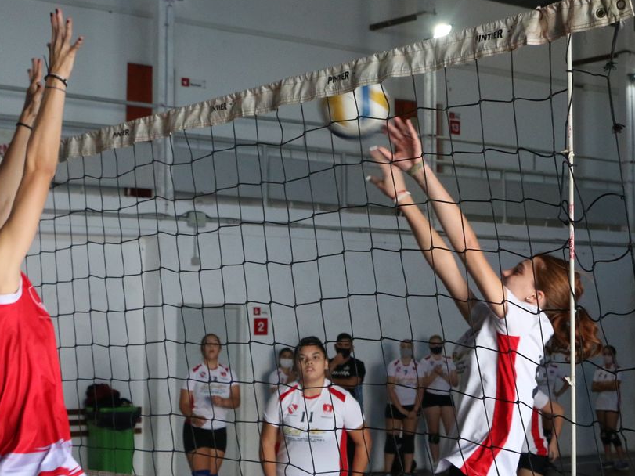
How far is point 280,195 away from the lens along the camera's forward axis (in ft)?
41.2

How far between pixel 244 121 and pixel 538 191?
197 inches

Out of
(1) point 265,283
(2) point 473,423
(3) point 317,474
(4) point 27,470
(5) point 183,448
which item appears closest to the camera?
(4) point 27,470

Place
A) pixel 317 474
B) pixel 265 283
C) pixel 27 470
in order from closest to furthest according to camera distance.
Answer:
pixel 27 470 → pixel 317 474 → pixel 265 283

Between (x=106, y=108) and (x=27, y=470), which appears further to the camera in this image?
(x=106, y=108)

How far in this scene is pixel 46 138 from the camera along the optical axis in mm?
2580

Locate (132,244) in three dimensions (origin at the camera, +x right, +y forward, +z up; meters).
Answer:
(-2.03, 11.48, -0.07)

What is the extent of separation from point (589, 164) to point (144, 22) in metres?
8.18

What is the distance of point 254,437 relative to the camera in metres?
11.8

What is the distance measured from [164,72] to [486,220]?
489 cm

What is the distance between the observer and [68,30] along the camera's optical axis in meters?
2.70

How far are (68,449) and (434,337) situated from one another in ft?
32.9

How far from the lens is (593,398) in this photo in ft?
45.3

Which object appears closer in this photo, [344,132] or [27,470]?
[27,470]

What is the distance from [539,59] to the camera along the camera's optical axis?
16.5 meters

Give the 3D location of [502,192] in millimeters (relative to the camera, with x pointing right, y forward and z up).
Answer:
(2703, 15059, 670)

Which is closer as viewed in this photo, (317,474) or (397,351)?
(317,474)

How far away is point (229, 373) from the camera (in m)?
7.97

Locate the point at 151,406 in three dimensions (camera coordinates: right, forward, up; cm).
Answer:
(-176, 1107, -179)

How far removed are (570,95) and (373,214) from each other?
10.2 m

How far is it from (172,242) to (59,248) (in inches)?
51.3

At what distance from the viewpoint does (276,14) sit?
14070 mm

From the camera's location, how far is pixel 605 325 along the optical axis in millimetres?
14473
